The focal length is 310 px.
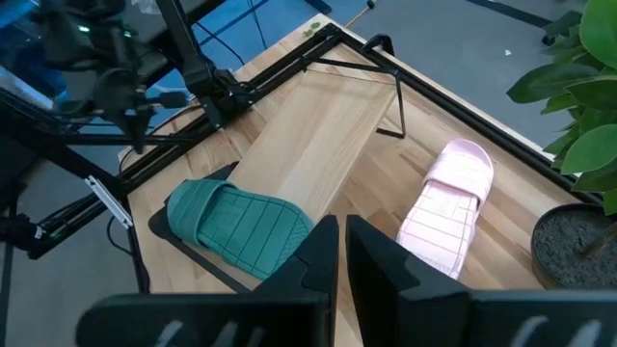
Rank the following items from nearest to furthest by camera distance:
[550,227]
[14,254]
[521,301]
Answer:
[521,301]
[550,227]
[14,254]

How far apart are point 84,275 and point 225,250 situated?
2.027 metres

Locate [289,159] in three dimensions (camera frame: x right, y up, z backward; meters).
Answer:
(-0.041, 0.025, -0.522)

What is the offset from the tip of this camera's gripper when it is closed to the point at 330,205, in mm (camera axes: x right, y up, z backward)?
(12, -27, -349)

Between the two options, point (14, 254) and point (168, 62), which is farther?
point (14, 254)

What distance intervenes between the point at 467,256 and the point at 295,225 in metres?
0.294

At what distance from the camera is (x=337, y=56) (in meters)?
0.854

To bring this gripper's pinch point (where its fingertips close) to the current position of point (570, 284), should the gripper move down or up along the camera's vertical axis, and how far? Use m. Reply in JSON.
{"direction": "down", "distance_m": 0.113}

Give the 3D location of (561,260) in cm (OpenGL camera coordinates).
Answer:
(30.9, -10.8, -38.8)

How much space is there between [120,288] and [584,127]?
2112mm

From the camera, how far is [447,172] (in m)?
0.519

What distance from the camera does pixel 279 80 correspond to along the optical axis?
863 mm

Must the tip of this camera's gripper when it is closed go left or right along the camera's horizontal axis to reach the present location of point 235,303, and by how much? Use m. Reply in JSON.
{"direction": "left", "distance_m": 0.019}

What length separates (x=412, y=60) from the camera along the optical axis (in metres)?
1.984

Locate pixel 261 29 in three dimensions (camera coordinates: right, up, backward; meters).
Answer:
(-0.464, 1.275, -2.739)

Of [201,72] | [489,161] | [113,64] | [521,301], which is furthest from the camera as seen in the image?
[201,72]

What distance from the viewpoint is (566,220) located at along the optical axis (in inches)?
15.90

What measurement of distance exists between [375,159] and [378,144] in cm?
3.9

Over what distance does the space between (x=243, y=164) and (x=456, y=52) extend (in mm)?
1834

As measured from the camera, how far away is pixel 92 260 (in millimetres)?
1930

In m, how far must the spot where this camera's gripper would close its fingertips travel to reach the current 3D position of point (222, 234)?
0.339

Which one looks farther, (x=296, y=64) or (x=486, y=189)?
(x=296, y=64)

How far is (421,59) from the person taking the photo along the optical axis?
1963 mm

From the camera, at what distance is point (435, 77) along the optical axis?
6.051 ft

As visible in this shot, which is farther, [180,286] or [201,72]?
[201,72]

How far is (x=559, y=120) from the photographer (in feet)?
4.842

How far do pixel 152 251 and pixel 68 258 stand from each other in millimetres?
1814
